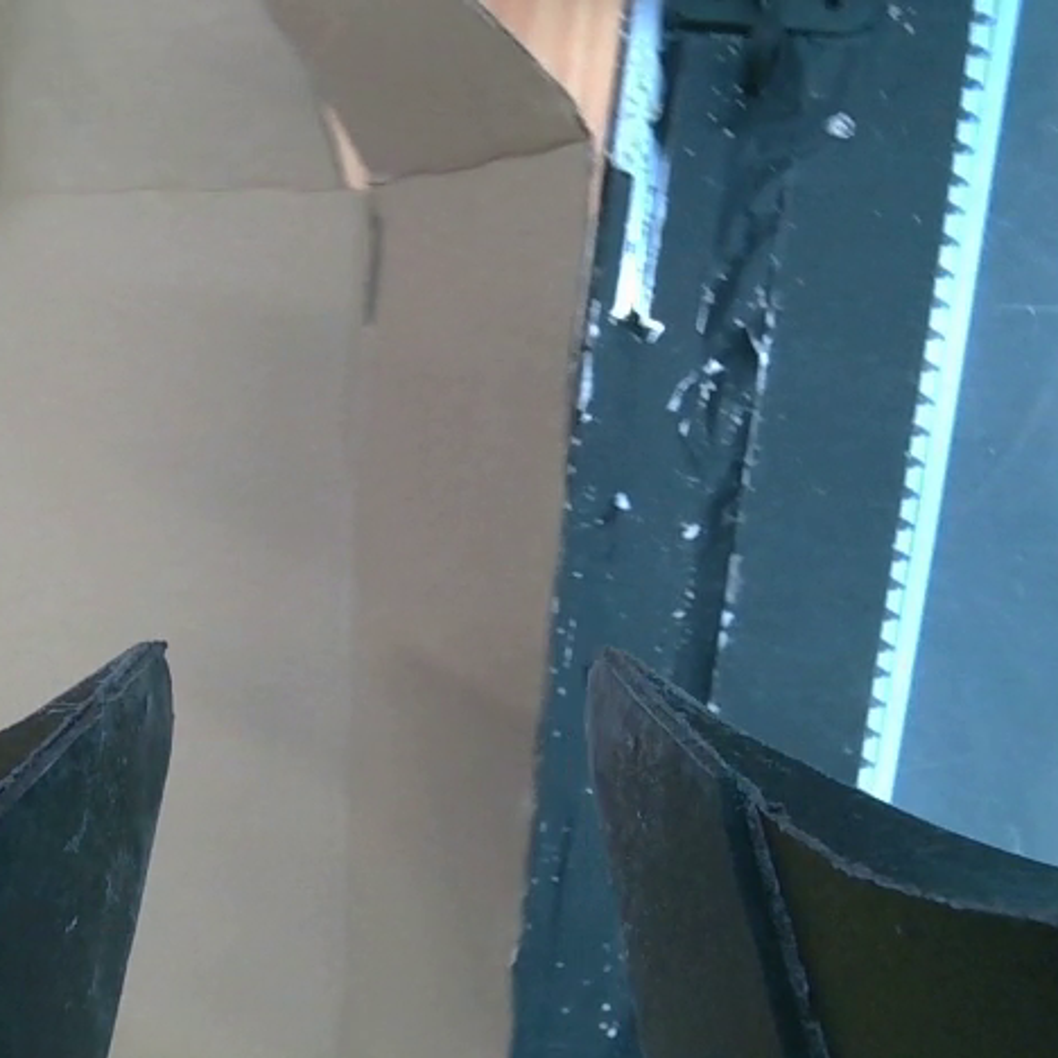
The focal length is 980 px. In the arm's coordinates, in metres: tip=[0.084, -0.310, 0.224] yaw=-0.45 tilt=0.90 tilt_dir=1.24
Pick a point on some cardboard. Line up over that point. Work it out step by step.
Cardboard: at (191, 396)
Going straight down, the gripper lands at: (457, 600)
Error right in the image ≈ -0.052 m
Error up in the image ≈ 0.052 m
Image right, in the arm's axes = (cos(yaw), sin(yaw)) = (cos(-0.45), sin(-0.45)) = (0.900, -0.435)
Image up, in the arm's axes = (-sin(yaw), cos(yaw)) = (0.435, 0.900)
Move = error right × image right + error up × image up = -0.052 × (0.900, -0.435) + 0.052 × (0.435, 0.900) = (-0.024, 0.069) m
Goal = tip + move = (0.084, -0.310) + (-0.024, 0.069) = (0.060, -0.241) m
Distance to move = √((-0.024)² + 0.069²) = 0.073 m
Lined up before moving (within 0.02 m)? 0.073 ≥ 0.02, so no
